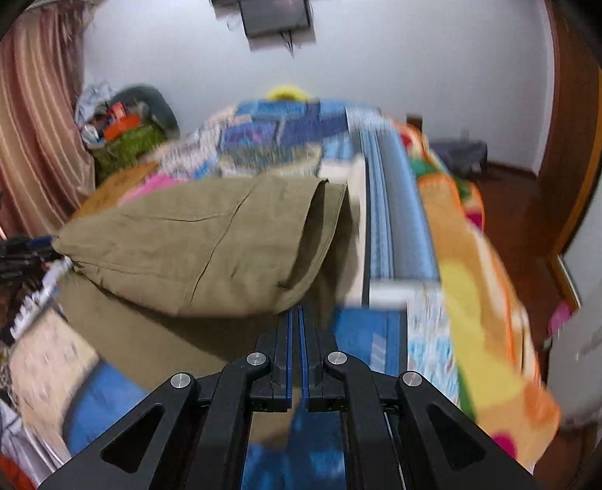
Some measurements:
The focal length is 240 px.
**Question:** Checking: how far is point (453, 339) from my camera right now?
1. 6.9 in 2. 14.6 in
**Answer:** 1

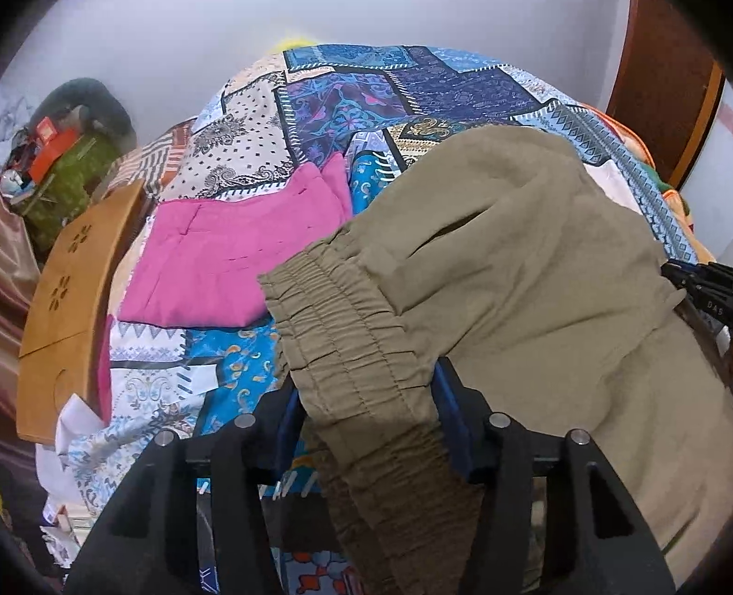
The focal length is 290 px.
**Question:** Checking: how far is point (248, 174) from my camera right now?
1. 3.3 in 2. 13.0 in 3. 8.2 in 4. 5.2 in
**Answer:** 2

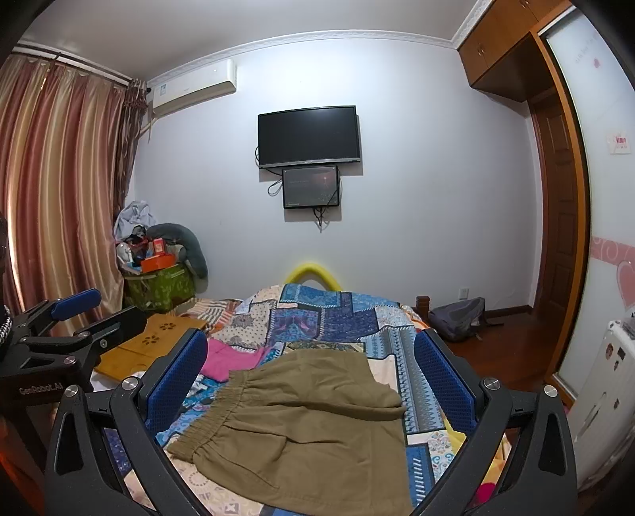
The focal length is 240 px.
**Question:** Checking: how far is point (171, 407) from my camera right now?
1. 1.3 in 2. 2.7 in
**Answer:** 2

